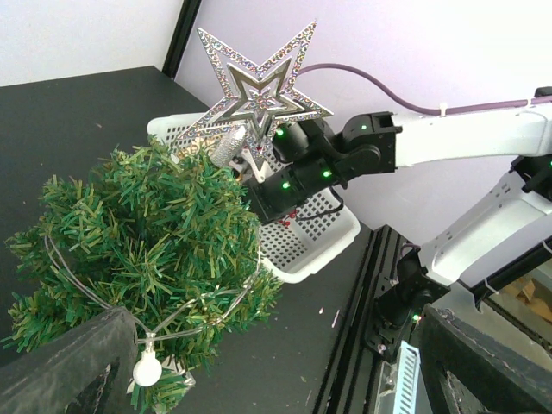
If the white bulb is pushed straight away from the silver star topper, which way does the white bulb slide in the image, right or left?
Answer: left
If the white bulb is towed to the right on screen, is it being pulled toward the silver star topper?
Answer: yes
In pixel coordinates where y counts downward from the top row, which of the silver star topper or the white bulb has the larger y value?
Answer: the white bulb
In a NumPy image array indexed as img[row, col] with row 0 at the top, is the row index of the white bulb smaller than that of the silver star topper?
Answer: no
